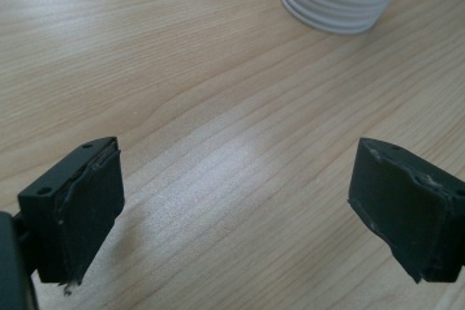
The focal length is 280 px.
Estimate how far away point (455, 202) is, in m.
0.06
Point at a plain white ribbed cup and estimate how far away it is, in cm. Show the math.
Pixel: (339, 16)
Opposite edges: (295, 16), (379, 16)
Size in the image = 379 - 295 = 84 px
Physical size ≈ 5.6 cm
Distance from the camera = focal length × physical size / size in the image = 280 × 5.6 / 84 = 18.7 cm
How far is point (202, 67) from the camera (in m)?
0.16
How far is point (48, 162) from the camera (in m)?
0.12
